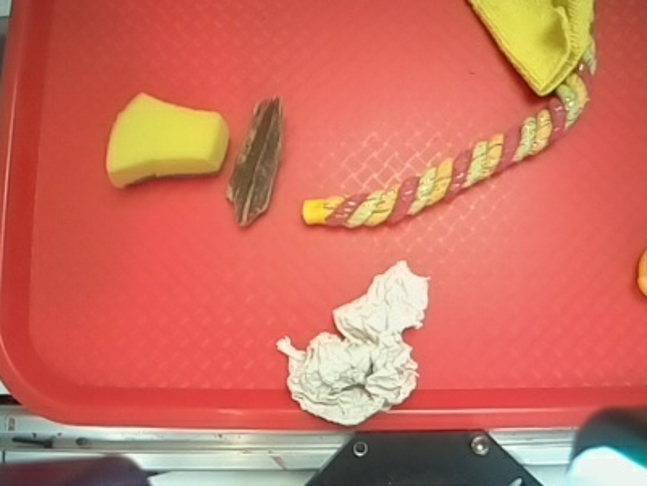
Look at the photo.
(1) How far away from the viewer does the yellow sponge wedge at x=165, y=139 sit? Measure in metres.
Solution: About 0.287m
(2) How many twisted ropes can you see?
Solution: Just one.
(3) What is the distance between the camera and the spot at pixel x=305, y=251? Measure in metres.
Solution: About 0.294m
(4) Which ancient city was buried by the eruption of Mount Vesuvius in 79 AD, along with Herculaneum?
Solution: Pompeii was buried by that eruption.
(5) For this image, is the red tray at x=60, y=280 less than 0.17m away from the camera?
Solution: No
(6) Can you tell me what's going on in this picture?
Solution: A red tray holds a yellow sponge, a rough brown piece that looks like bark or wood, a multicolored twisted rope, a yellow cloth and some crumpled white paper, with part of an orange object at the right edge.
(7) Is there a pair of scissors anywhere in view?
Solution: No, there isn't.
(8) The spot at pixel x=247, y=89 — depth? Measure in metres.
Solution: About 0.310m
